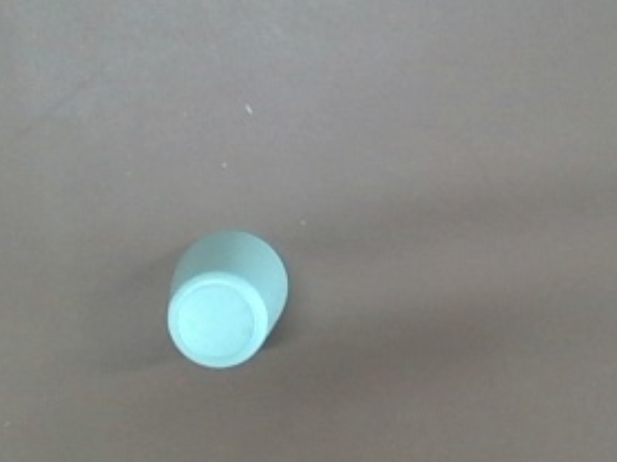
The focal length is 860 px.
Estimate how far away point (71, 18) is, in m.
0.530
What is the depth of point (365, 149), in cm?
54.8
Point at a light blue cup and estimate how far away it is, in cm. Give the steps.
Pixel: (231, 277)
Opposite edges: (174, 282), (279, 317)
Apparent size = √((279 - 174)² + (317 - 282)²) = 111 px
Actual size ≈ 6.5 cm
Distance from the camera = focal length × actual size / apparent size = 860 × 6.5 / 111 = 50.4 cm
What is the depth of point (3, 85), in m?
0.538
